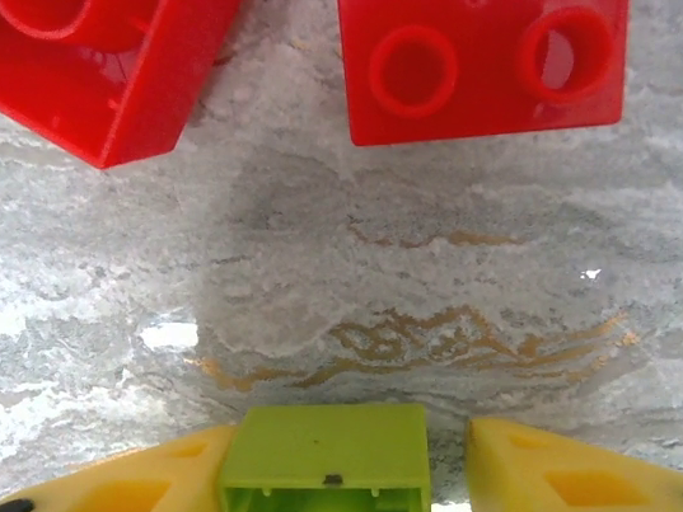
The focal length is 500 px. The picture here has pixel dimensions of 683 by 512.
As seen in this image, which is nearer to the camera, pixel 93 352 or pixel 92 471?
pixel 92 471

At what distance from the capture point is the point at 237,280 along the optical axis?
0.088 m

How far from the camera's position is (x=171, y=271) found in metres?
0.089

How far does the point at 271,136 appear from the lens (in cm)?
7.9

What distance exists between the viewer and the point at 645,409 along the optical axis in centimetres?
8.7

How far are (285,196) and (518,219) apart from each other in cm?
3.8

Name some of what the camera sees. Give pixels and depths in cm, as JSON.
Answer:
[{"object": "green brick", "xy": [324, 474], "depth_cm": 7.5}]

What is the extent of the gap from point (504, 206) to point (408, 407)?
38 mm

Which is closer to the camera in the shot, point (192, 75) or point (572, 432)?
point (192, 75)

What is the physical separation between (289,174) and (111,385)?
56 millimetres

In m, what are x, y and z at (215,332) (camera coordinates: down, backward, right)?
(0.014, -0.091, -0.023)

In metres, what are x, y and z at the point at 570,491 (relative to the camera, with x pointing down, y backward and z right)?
(0.034, -0.070, 0.033)

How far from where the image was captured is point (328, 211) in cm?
8.2

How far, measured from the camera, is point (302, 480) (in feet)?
0.244

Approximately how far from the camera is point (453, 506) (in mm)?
98

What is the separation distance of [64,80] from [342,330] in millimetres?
56

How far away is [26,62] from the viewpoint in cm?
6.1

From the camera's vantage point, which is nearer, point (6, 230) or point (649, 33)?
point (649, 33)
